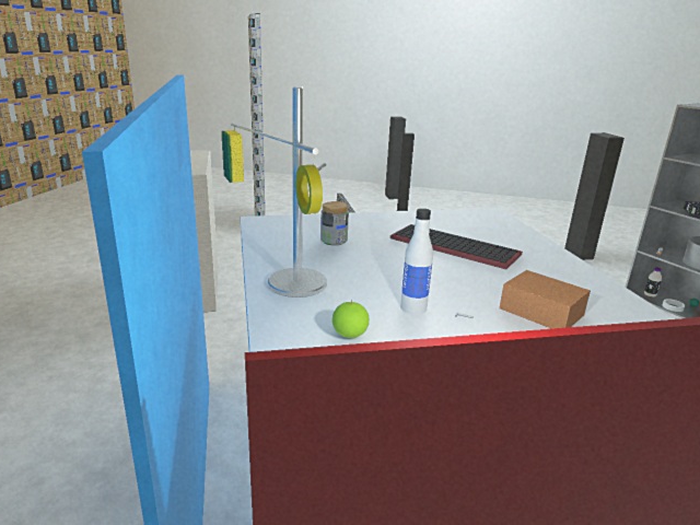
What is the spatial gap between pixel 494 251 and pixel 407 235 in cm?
25.5

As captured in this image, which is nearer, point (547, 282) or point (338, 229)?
point (547, 282)

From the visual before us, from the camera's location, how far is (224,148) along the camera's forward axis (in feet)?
3.615

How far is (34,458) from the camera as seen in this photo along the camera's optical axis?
158.8cm

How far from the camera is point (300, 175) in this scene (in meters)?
1.073

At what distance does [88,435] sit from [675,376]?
1682 millimetres

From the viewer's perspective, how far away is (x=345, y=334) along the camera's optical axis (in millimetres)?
1018

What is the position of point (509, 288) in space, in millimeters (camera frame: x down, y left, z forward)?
(57, -351, 1158)

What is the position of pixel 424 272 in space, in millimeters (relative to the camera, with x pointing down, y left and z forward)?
(22, -159, 1109)

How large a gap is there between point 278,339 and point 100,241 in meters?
0.519

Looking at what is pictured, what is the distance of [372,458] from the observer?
773mm

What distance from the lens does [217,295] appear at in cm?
264.6

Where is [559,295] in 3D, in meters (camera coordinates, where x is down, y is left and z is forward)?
(0.071, -0.445, 1.120)

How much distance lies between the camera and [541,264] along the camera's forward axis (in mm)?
1440

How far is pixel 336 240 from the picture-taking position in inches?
58.70

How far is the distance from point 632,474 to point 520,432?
0.266 meters

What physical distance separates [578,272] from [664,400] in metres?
0.582

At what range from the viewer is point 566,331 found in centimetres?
76.4

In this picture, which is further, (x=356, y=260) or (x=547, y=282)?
(x=356, y=260)

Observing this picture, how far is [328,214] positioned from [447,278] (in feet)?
1.253
